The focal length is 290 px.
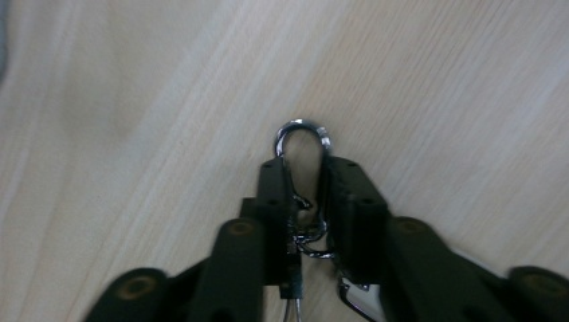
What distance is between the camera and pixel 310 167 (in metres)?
0.097

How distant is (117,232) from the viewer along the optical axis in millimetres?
120

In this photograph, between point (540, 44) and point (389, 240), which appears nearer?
point (389, 240)

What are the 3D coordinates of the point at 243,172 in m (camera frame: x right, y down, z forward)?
(-0.016, 0.004, 0.115)

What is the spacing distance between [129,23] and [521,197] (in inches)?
6.46

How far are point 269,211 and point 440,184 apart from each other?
77 millimetres

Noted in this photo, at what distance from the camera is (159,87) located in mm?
110

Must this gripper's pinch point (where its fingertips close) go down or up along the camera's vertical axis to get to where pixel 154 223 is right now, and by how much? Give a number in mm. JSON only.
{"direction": "down", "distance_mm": 18}

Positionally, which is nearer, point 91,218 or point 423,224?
point 423,224

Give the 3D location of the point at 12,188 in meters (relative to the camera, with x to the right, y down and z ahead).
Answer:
(-0.111, 0.011, 0.118)

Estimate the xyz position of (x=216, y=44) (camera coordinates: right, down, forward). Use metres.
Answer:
(-0.025, -0.043, 0.107)

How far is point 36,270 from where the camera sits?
0.408ft

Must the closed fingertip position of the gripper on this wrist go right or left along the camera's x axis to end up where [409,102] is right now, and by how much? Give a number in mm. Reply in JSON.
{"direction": "right", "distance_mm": 37}

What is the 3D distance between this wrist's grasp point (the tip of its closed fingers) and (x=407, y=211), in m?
0.041

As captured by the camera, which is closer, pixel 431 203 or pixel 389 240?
pixel 389 240

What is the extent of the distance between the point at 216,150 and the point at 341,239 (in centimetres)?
6.0

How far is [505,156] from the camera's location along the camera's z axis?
11.1cm

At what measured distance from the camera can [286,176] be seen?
0.292 ft

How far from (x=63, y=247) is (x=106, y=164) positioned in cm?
4.2

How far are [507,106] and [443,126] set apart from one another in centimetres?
2.5

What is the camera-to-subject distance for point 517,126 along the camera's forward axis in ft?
0.359

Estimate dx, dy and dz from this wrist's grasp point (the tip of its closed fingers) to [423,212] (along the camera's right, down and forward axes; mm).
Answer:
(46, 13, 2)

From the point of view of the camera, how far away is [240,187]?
11.6cm

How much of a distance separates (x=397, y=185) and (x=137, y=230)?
107mm

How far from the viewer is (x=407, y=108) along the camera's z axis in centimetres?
10.9
